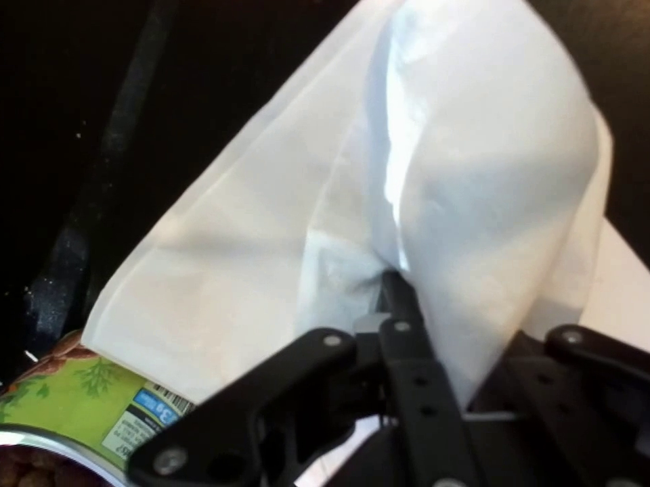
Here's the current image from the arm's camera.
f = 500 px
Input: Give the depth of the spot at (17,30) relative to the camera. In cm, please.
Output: 16.9 centimeters
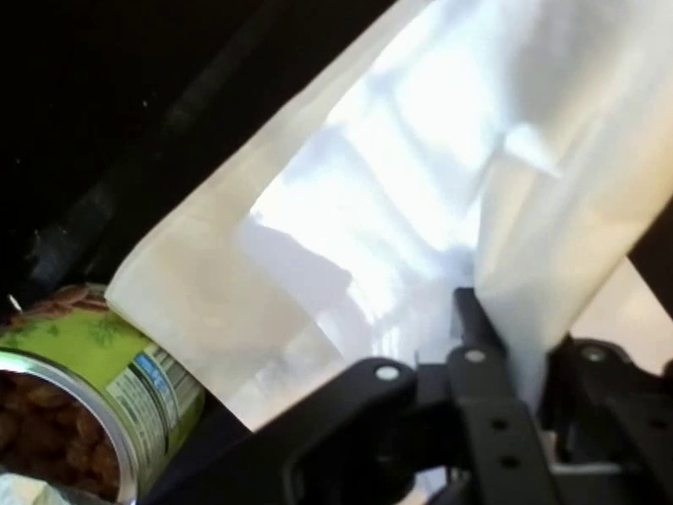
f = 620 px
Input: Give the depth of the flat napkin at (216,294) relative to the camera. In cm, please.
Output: 25.6 centimeters
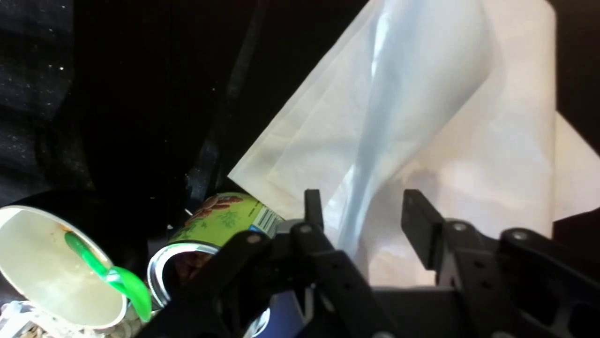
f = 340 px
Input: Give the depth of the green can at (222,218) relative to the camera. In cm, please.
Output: 23.0 centimeters
